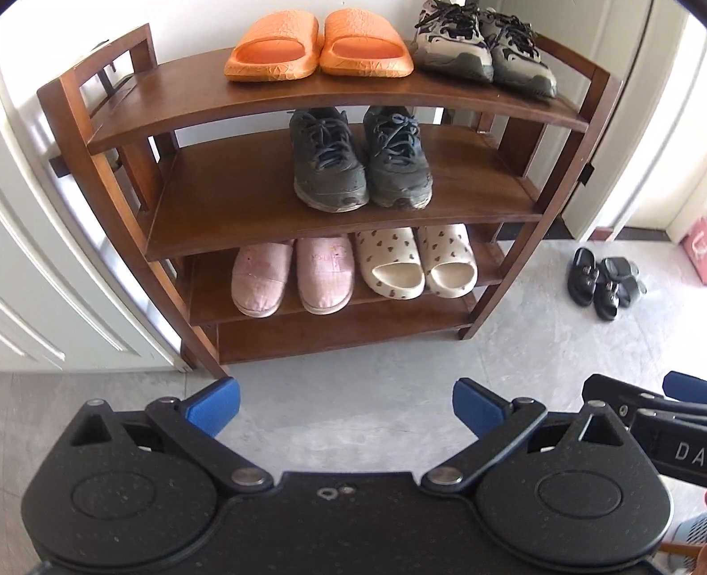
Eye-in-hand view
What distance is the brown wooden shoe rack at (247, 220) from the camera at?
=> 44.2 centimeters
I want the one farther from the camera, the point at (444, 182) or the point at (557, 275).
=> The point at (557, 275)
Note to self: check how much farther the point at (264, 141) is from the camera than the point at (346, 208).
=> 13.3 centimeters
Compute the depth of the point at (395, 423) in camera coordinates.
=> 75.6 centimeters
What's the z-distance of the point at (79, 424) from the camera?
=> 6.3 centimeters
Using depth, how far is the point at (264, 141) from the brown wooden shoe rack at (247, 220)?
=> 21.4 centimeters
